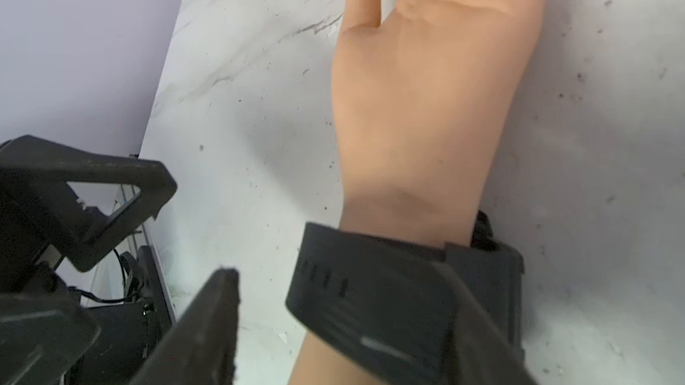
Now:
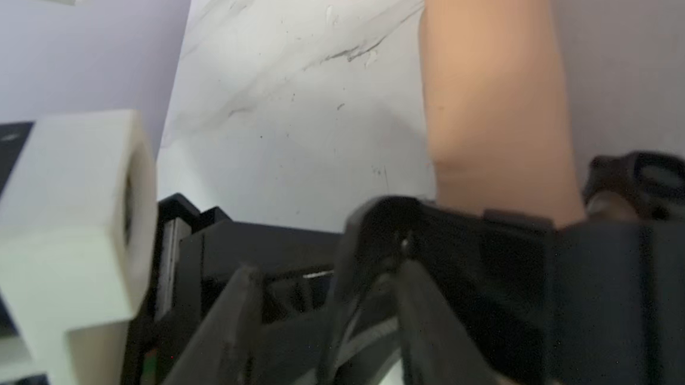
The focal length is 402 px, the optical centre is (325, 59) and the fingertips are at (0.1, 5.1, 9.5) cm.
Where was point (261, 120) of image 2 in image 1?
[240, 87]
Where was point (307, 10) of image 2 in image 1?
out of view
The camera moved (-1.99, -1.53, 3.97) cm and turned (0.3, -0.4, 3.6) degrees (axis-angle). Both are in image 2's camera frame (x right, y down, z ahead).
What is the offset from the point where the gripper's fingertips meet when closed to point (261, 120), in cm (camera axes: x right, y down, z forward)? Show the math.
Same point in image 1: (240, 87)
Lens distortion: small, but non-square pixels can throw off triangulation
Depth by eye ≈ 31.8 cm
Right of the camera ≈ -5.1 cm
Down from the camera ≈ 4.5 cm
From the fingertips = (right, down, depth) - fingertips = (-5.1, 4.5, 31.8) - (0.1, 5.1, 9.5) = (-5.2, -0.6, 22.3) cm
Would the fingertips close on that exact spot? no
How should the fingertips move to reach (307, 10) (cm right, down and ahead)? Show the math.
Same point in image 1: out of view, so can't triangulate
Depth by eye ≈ 28.7 cm
Right of the camera ≈ -1.3 cm
Down from the camera ≈ -3.3 cm
From the fingertips = (right, down, depth) - fingertips = (-1.3, -3.3, 28.7) - (0.1, 5.1, 9.5) = (-1.4, -8.4, 19.2) cm
Would the fingertips close on that exact spot? no
